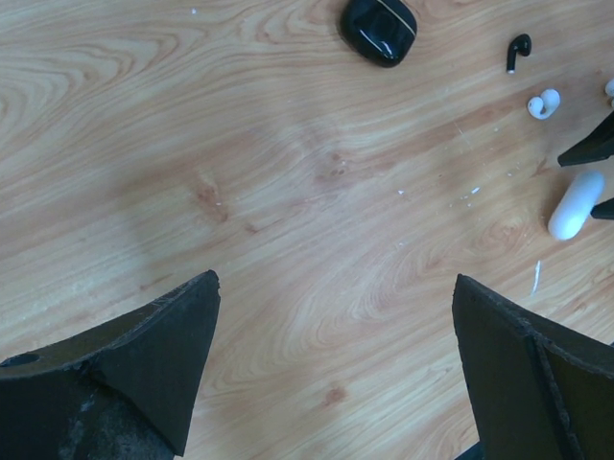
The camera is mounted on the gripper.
Judging by eye, the spot at (424, 425) is 34 cm from the camera.
From the lens, the spot at (197, 238) is about 27 cm away.
Given the spot at (326, 430) and the spot at (209, 24), the farther one from the lens is the spot at (326, 430).
The direct distance between the spot at (326, 430) and the spot at (424, 425) works out to 9 cm.
A straight line from the spot at (500, 244) to the spot at (473, 165) would be 7 cm long.
In this image, the depth of the spot at (308, 364) is roughly 30 cm.
